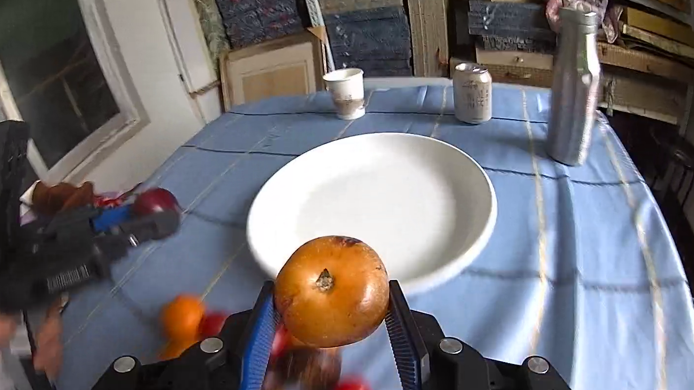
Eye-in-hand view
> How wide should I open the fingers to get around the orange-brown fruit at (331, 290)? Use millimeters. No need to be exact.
around 41 millimeters
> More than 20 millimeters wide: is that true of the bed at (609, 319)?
I don't see any bed in this image.
